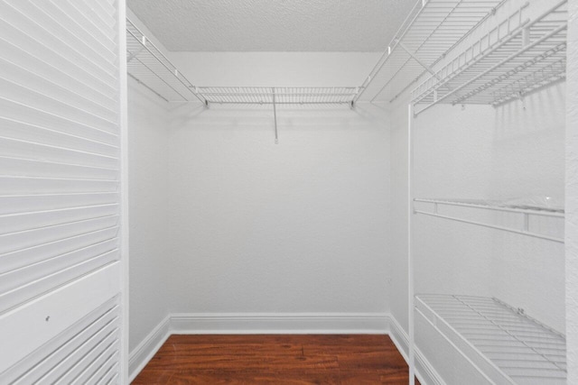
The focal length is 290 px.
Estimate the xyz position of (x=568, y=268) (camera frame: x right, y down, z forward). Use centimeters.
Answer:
(44, 12, 46)

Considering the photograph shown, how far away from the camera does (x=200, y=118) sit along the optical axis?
2264mm

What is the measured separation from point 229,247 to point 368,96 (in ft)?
5.22

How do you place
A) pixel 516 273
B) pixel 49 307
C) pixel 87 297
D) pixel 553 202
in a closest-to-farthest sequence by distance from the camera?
pixel 49 307, pixel 87 297, pixel 553 202, pixel 516 273

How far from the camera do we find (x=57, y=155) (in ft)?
2.08

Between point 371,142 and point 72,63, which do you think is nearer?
point 72,63

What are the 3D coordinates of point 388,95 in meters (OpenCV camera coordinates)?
(0.76, -0.74, 2.24)

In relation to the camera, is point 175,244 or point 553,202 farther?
point 175,244

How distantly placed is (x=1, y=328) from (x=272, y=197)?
6.03 feet

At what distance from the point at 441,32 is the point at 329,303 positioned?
190cm

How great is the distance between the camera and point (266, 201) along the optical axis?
89.7 inches

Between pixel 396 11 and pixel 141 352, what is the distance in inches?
102

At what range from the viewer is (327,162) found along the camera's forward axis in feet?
7.47

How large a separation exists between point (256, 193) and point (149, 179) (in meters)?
0.76

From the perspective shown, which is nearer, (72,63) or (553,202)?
(72,63)

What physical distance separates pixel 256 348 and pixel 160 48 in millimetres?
2247

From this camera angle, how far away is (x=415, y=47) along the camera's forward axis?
1785 millimetres

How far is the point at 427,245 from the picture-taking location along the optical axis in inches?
67.4

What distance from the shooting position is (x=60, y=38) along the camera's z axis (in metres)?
0.63

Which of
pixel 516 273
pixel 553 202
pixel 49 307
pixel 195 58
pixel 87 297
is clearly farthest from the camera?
pixel 195 58

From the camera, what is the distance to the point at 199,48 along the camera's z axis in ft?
7.20

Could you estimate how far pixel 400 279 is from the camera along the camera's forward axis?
2.09 m

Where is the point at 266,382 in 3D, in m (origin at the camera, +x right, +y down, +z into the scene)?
(-0.13, 1.09, 1.68)
